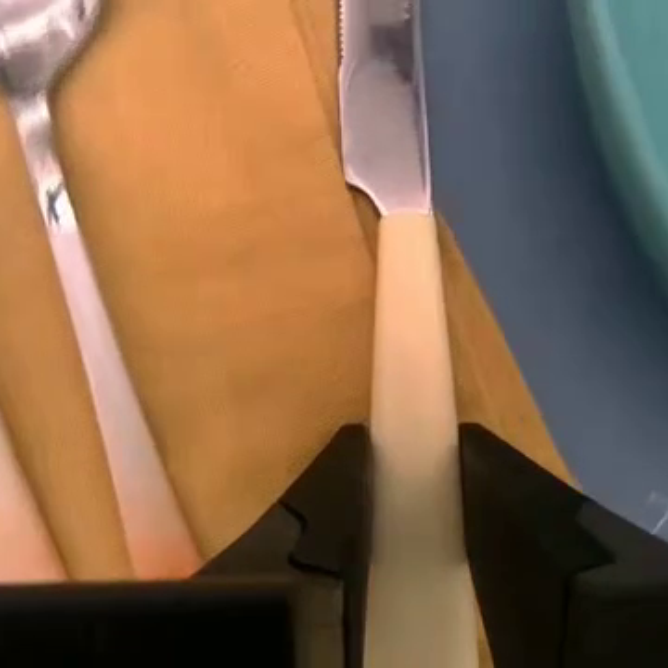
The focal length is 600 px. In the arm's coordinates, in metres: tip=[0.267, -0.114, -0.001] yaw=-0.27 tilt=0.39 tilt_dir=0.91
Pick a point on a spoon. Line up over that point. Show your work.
Spoon: at (8, 43)
Where the gripper would land: (405, 444)
Gap right in the picture ≈ -0.069 m
Gap up in the picture ≈ 0.071 m
Picture right, in the arm's axes = (cos(yaw), sin(yaw)) = (cos(-0.27), sin(-0.27)) = (0.964, -0.267)
Picture up, in the arm's axes = (-sin(yaw), cos(yaw)) = (0.267, 0.964)
Move = gap right × picture right + gap up × picture up = -0.069 × (0.964, -0.267) + 0.071 × (0.267, 0.964) = (-0.048, 0.087) m
Target = tip + move = (0.267, -0.114) + (-0.048, 0.087) = (0.219, -0.027) m
Length of the move = √((-0.048)² + 0.087²) = 0.099 m
Lined up before moving (within 0.02 m)? 0.099 ≥ 0.02, so no
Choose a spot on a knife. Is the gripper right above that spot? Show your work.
Knife: at (422, 605)
Where the gripper would land: (405, 444)
Gap right in the picture ≈ -0.001 m
Gap up in the picture ≈ -0.023 m
Picture right, in the arm's axes = (cos(yaw), sin(yaw)) = (cos(-0.27), sin(-0.27)) = (0.964, -0.267)
Picture up, in the arm's axes = (-sin(yaw), cos(yaw)) = (0.267, 0.964)
Move = gap right × picture right + gap up × picture up = -0.001 × (0.964, -0.267) + (-0.023) × (0.267, 0.964) = (-0.007, -0.022) m
Target = tip + move = (0.267, -0.114) + (-0.007, -0.022) = (0.260, -0.136) m
Length of the move = √((-0.007)² + (-0.022)²) = 0.023 m
Lined up (within 0.02 m)? 0.023 ≥ 0.02, so no
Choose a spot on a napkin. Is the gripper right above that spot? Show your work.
Napkin: at (227, 225)
Where the gripper would land: (405, 444)
Gap right in the picture ≈ -0.032 m
Gap up in the picture ≈ 0.040 m
Picture right, in the arm's axes = (cos(yaw), sin(yaw)) = (cos(-0.27), sin(-0.27)) = (0.964, -0.267)
Picture up, in the arm's axes = (-sin(yaw), cos(yaw)) = (0.267, 0.964)
Move = gap right × picture right + gap up × picture up = -0.032 × (0.964, -0.267) + 0.040 × (0.267, 0.964) = (-0.020, 0.047) m
Target = tip + move = (0.267, -0.114) + (-0.020, 0.047) = (0.247, -0.067) m
Length of the move = √((-0.020)² + 0.047²) = 0.051 m
Lined up (within 0.02 m)? 0.051 ≥ 0.02, so no
